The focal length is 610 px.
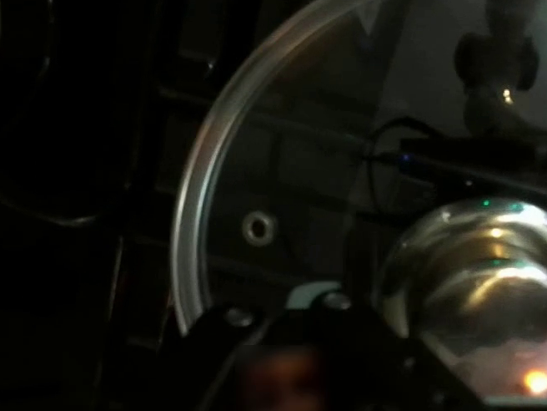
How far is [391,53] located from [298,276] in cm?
7.7

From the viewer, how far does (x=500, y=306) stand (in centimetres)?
13.9

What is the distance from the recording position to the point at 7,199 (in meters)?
0.218

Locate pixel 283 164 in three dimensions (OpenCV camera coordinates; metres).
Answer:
(0.004, -0.013, 0.193)

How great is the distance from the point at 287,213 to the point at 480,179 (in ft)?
0.203

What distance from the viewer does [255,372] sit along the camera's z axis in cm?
10.9

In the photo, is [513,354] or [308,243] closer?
[513,354]

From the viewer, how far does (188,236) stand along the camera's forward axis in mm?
198

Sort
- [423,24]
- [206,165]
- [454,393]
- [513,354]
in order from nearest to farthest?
[454,393], [513,354], [423,24], [206,165]

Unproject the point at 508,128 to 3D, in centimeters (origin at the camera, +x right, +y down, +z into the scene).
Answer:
(7.0, -2.3, 17.5)

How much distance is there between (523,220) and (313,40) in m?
0.078

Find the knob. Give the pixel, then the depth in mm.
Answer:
(504, 332), 139 mm

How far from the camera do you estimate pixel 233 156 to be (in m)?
0.194

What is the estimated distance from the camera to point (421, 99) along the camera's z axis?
0.179 metres

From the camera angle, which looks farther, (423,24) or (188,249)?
(188,249)

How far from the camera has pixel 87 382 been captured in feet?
0.879

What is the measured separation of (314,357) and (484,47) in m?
0.106

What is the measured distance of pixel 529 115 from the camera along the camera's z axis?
173mm
